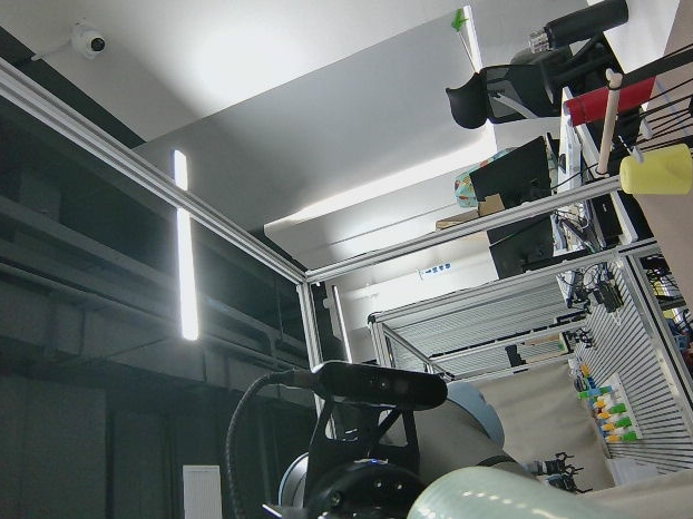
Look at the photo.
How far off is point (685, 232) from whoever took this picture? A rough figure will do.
3 ft
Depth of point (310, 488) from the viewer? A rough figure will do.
1 ft
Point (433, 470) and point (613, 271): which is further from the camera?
Point (613, 271)
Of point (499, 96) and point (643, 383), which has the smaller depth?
Point (643, 383)
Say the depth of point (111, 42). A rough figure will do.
10 ft
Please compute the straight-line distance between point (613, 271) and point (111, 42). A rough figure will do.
9 ft
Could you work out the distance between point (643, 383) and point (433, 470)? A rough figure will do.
7 ft
